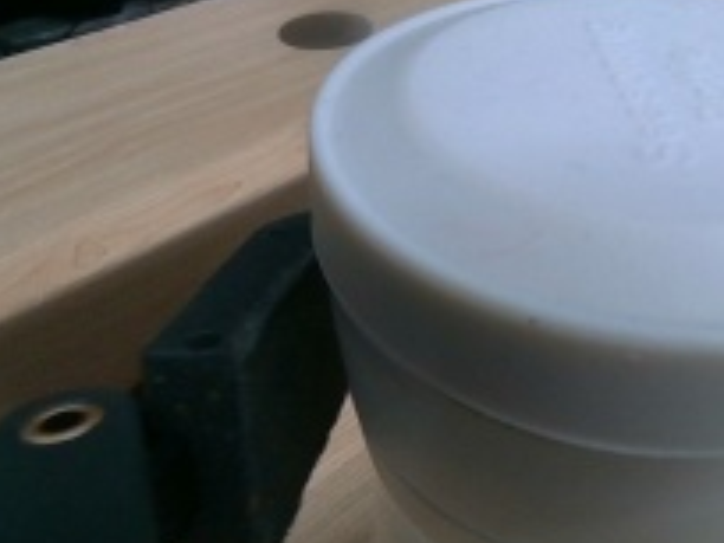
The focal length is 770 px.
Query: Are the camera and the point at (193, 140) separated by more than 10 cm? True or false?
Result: True
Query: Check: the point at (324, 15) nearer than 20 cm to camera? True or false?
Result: False
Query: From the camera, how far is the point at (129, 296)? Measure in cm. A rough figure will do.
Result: 19 cm
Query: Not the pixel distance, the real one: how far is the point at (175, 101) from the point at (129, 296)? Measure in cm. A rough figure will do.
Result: 8 cm
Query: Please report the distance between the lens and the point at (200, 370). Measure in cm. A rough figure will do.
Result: 7 cm
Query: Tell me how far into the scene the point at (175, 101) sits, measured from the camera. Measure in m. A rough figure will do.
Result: 0.25 m
